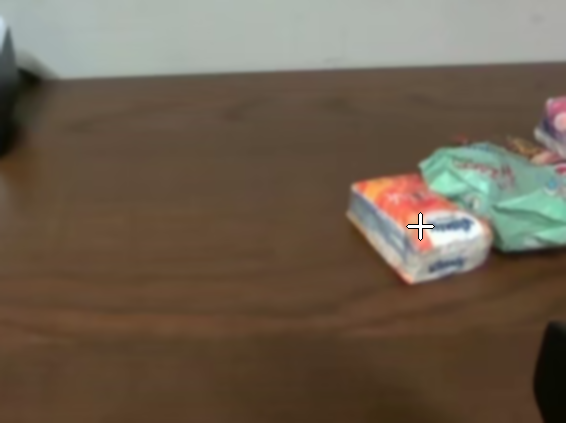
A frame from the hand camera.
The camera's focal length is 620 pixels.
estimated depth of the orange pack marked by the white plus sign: 34.1 centimeters.
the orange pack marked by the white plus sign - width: 5.0 centimeters.
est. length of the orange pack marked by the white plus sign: 8.1 centimeters.
